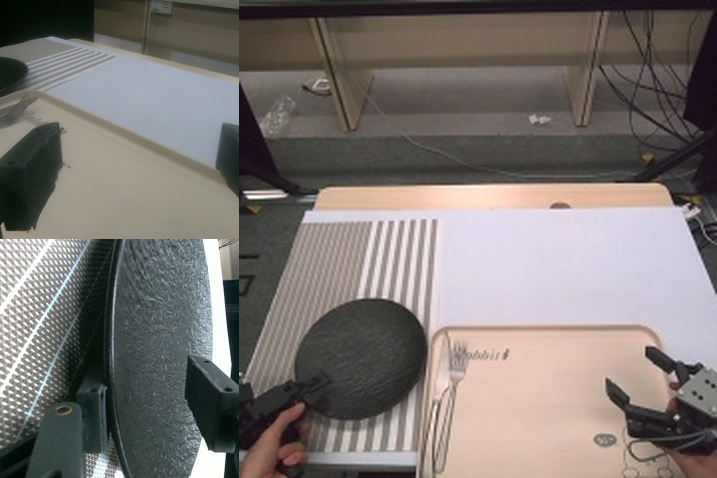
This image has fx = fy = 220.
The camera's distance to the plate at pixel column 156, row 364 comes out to 5 inches.
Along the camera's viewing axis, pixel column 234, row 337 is 57 inches out.
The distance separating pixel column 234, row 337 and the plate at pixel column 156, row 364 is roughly 60 inches.
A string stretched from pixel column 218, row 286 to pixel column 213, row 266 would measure 3 inches.
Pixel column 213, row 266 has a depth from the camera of 15 inches.
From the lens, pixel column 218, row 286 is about 17 inches away.
